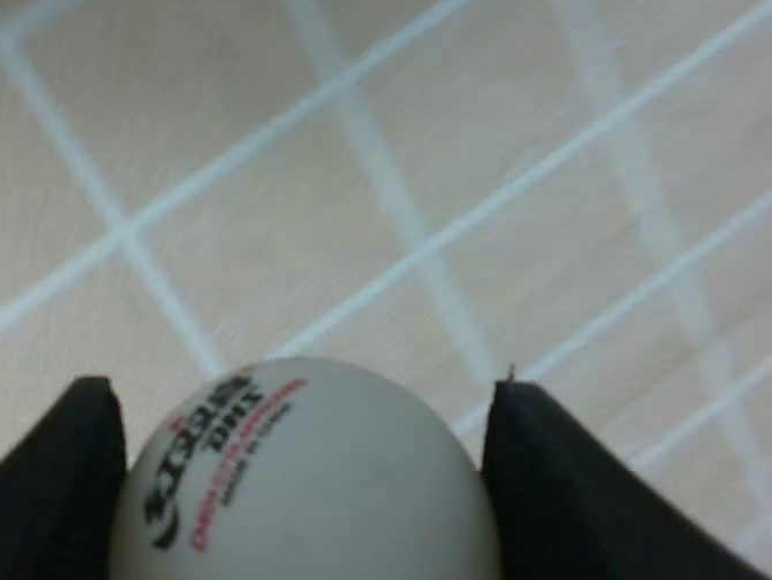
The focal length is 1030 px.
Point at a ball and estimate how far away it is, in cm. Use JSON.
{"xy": [304, 494], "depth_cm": 8.8}
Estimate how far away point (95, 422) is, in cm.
10.1
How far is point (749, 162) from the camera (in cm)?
23.3
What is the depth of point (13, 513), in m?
0.085
